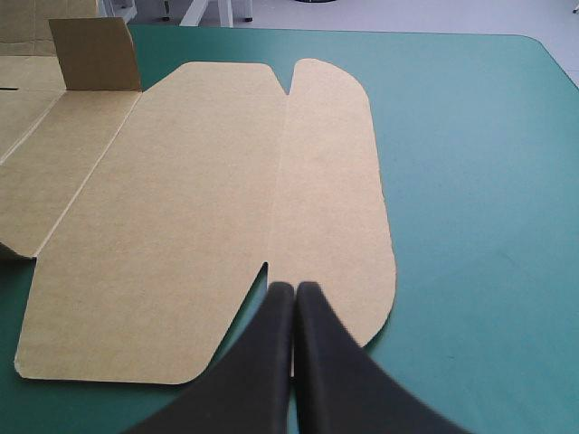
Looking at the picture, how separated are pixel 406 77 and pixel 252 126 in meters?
0.23

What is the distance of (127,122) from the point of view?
1.632ft

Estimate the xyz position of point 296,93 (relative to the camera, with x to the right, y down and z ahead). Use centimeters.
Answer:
(1.0, -12.7, 55.5)

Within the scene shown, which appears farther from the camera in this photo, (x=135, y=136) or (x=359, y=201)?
(x=135, y=136)

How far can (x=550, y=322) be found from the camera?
316mm

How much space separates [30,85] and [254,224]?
374 millimetres

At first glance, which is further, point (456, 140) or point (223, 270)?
point (456, 140)

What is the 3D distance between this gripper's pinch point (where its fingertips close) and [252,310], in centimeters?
20.2

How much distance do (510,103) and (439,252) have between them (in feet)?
0.93

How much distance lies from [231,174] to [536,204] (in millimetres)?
282

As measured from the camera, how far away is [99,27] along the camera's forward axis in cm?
49.8

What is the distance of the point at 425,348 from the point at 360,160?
0.21 m

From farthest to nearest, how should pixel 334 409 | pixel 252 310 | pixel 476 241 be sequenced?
pixel 476 241
pixel 252 310
pixel 334 409

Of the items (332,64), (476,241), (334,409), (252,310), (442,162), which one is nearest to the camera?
(334,409)

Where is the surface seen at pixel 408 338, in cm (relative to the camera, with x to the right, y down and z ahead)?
(8.1, 9.6, 30.3)

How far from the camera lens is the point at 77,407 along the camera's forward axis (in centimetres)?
26.6

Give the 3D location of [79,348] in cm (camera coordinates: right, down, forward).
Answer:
(-13.5, 9.9, 29.2)

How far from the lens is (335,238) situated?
1.213 feet

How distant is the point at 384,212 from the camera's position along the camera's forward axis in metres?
0.40

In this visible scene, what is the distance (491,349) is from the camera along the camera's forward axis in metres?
0.30

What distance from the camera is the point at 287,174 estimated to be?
0.43m

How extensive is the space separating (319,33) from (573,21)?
2747 mm

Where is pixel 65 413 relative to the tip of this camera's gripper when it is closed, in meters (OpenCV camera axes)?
(-0.131, 0.095, 0.141)

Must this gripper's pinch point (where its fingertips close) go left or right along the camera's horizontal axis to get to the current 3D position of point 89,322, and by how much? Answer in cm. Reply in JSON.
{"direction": "left", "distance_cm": 13.7}

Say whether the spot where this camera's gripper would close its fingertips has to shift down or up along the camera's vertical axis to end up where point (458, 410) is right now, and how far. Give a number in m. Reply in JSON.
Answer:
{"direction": "down", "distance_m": 0.096}

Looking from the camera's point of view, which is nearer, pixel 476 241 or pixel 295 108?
pixel 476 241

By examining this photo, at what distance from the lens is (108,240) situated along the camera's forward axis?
36.3 centimetres
